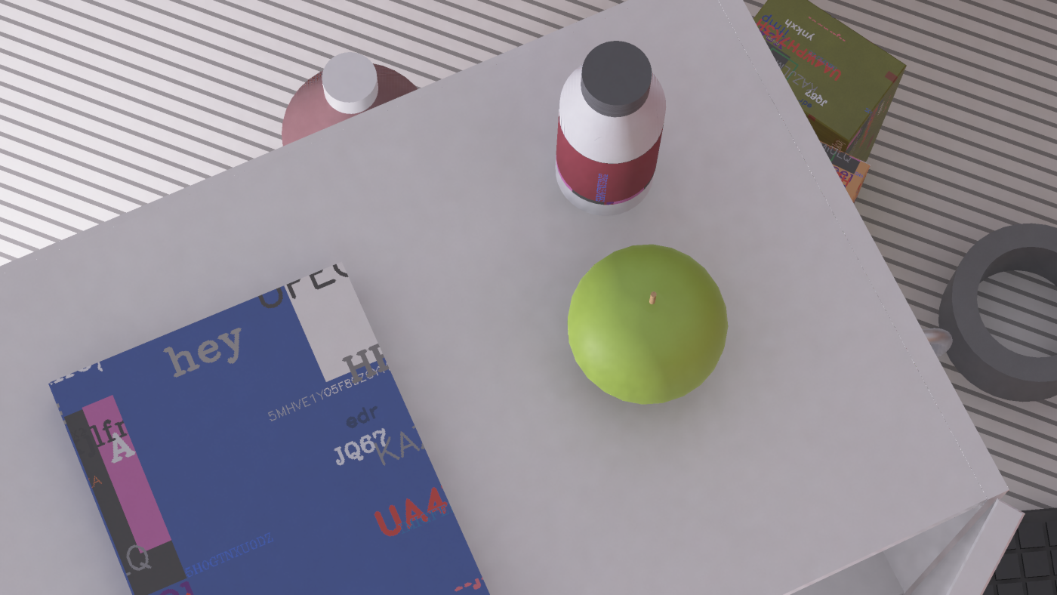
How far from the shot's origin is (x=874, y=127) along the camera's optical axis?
1.49 meters

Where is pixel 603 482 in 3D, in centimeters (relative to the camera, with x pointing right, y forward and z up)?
(3.4, 104.0, -8.3)

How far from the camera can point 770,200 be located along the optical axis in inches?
42.66

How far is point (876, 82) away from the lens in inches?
56.09

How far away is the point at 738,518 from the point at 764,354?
0.257ft

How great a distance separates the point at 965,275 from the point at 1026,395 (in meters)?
0.09

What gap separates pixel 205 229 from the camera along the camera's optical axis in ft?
3.53

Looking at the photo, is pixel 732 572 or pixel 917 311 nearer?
pixel 732 572

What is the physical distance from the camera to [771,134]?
1.09 metres

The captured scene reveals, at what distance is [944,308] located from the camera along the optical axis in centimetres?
152.8

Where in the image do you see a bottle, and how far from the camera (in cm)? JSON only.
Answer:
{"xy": [609, 130], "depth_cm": 99.5}

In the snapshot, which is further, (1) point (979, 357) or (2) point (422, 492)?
(1) point (979, 357)

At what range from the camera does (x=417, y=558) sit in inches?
39.68

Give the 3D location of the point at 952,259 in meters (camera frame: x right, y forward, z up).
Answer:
(0.288, 1.560, 0.026)

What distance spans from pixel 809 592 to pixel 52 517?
1.416 feet

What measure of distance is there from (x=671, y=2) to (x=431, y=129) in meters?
0.13

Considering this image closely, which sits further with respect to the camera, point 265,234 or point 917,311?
point 917,311

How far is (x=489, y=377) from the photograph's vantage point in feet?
3.46
